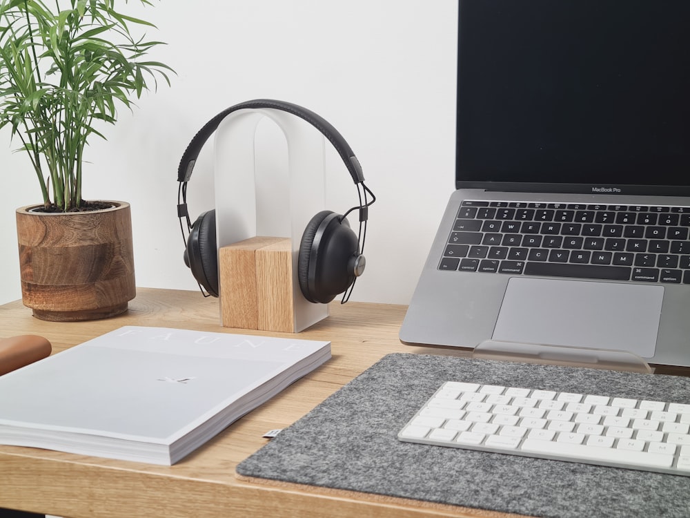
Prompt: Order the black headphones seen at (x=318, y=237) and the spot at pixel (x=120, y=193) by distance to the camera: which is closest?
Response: The black headphones seen at (x=318, y=237)

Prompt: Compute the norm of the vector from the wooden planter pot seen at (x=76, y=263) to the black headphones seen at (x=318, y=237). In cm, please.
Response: ~23.3 centimeters

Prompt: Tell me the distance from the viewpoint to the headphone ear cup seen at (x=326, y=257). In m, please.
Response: ~1.003 meters

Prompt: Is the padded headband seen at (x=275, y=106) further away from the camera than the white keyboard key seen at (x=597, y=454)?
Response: Yes

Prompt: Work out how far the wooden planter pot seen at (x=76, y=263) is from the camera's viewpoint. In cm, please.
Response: ~106.5 centimeters

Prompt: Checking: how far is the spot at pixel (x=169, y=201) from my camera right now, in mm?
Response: ~1243 millimeters

